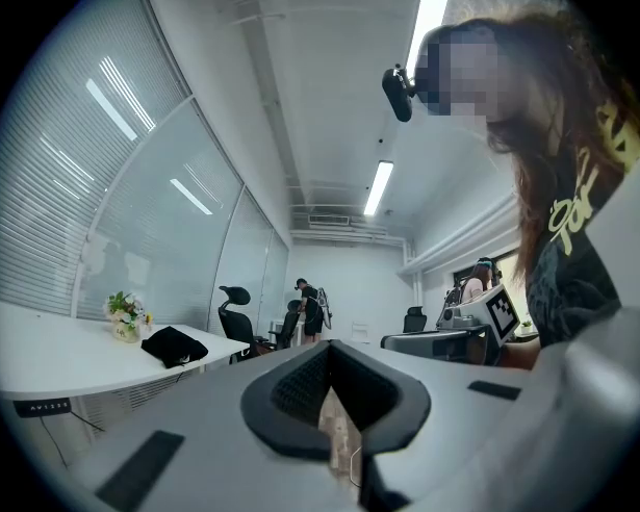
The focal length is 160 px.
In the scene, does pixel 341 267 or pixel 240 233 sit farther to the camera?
pixel 341 267

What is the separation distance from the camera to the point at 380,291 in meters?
3.49

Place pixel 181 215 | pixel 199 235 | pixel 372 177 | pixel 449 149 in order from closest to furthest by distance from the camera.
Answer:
pixel 181 215, pixel 199 235, pixel 449 149, pixel 372 177

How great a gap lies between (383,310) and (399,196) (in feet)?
8.36

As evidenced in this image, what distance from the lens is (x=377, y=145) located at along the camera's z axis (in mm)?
2080

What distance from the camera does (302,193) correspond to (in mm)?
3309

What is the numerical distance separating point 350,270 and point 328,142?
2721 millimetres

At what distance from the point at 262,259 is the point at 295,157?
1.81 metres

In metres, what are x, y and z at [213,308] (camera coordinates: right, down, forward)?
(-1.021, 0.500, 1.301)

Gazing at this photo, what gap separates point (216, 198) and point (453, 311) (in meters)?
1.76

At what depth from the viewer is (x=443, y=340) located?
12.6 centimetres

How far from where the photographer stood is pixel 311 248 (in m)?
3.96

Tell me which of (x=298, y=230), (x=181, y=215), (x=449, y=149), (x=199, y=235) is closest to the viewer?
(x=181, y=215)

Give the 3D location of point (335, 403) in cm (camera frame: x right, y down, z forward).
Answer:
(15.5, 157.9, 129.1)

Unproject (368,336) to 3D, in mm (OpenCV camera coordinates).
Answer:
(1089, 1812, 3171)

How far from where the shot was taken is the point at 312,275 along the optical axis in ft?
12.20

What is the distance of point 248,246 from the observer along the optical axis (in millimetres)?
1970

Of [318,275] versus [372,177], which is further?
[318,275]

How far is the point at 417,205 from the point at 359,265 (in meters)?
1.93

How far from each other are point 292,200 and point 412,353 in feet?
12.60

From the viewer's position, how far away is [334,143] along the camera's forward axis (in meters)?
2.19

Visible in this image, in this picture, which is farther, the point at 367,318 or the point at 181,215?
the point at 367,318

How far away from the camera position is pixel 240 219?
5.777 feet
